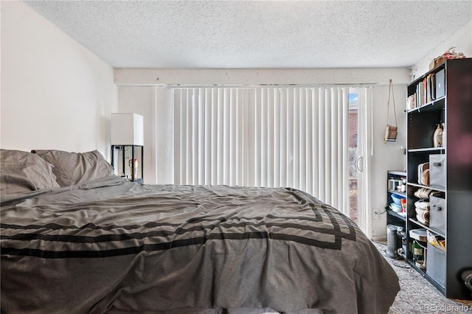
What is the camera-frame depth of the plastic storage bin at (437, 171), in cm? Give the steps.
Edge pixels: (437, 153), (437, 187)
Real span parallel to the image plane ≈ 29.6 cm
Span in the image = 187 − 153 = 34 px
Focal length ≈ 240 px
Distance from the camera = focal length × real span ÷ span in the image = 240 × 29.6 ÷ 34 = 208.9 cm
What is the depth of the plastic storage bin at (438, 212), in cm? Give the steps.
Edge pixels: (438, 196), (437, 231)
Real span parallel to the image plane ≈ 30.3 cm
Span in the image = √((438 − 437)² + (231 − 196)²) = 35 px
Distance from the camera = focal length × real span ÷ span in the image = 240 × 30.3 ÷ 35 = 207.8 cm
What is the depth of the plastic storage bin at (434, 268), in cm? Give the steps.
Edge pixels: (428, 243), (445, 287)
Real span parallel to the image plane ≈ 42.4 cm
Span in the image = √((445 − 428)² + (287 − 243)²) = 47 px
Distance from the camera = focal length × real span ÷ span in the image = 240 × 42.4 ÷ 47 = 216.5 cm
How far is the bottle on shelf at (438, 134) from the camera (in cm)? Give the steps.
Edge pixels: (438, 123), (437, 147)
Real span parallel to the image plane ≈ 22.8 cm
Span in the image = √((438 − 437)² + (147 − 123)²) = 24 px
Distance from the camera = focal length × real span ÷ span in the image = 240 × 22.8 ÷ 24 = 228.0 cm
